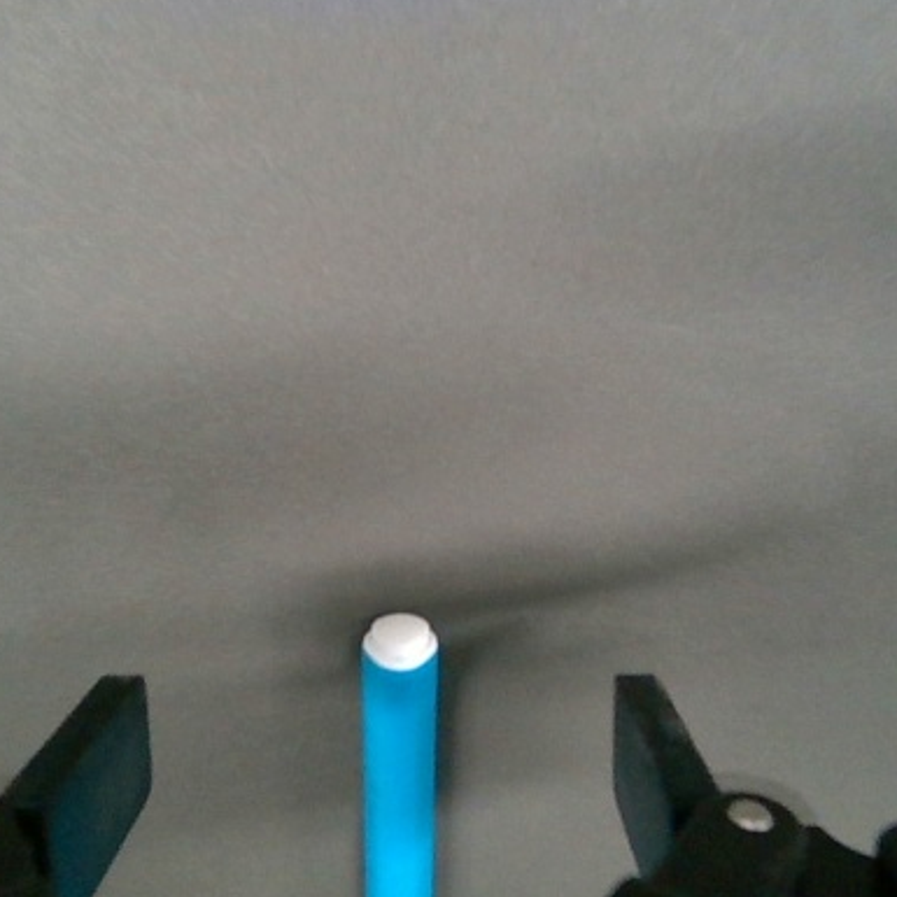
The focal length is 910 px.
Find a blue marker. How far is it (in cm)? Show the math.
Position in the image: (401, 667)
Edges: (364, 782), (434, 782)
Apparent size = 434 - 364 = 70 px
True size ≈ 1.5 cm
Depth = focal length · true size / apparent size = 910 · 1.5 / 70 = 19.5 cm
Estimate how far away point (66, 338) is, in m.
0.17
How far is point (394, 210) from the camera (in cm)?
16.7
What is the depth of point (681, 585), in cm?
18.9
